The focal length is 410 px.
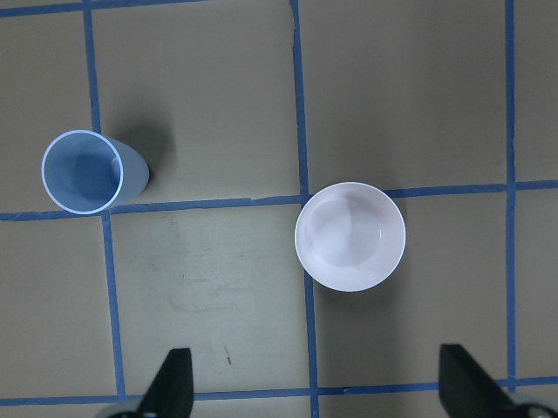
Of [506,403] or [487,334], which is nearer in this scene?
[506,403]

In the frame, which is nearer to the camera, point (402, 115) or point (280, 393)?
point (402, 115)

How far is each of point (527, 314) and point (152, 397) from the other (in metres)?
0.521

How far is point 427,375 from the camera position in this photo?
0.512 meters

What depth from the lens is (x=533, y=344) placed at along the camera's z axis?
19.90 inches

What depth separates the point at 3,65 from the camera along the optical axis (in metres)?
0.478

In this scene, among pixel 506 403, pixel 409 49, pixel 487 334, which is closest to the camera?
pixel 506 403

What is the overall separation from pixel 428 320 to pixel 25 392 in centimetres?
52.9

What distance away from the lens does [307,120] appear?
478 millimetres

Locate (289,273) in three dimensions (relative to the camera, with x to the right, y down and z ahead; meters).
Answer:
(0.004, 0.080, 0.500)

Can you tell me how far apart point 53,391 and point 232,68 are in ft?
1.551

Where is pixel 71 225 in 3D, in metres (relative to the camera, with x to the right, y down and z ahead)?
(-0.264, 0.022, 0.502)

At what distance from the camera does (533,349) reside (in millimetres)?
506

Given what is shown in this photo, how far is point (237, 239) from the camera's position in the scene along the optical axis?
49.8 cm

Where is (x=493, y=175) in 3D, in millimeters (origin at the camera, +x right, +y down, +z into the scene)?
(245, -38, 480)

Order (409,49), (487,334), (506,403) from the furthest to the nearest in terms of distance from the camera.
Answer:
(487,334) → (409,49) → (506,403)

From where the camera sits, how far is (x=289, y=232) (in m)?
0.495

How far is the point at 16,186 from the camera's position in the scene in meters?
0.498

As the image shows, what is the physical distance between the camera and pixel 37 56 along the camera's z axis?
476 millimetres

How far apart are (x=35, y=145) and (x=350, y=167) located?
0.380m

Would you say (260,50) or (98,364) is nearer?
(260,50)

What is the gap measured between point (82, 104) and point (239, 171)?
202 millimetres

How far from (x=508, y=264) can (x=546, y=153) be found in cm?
13.7
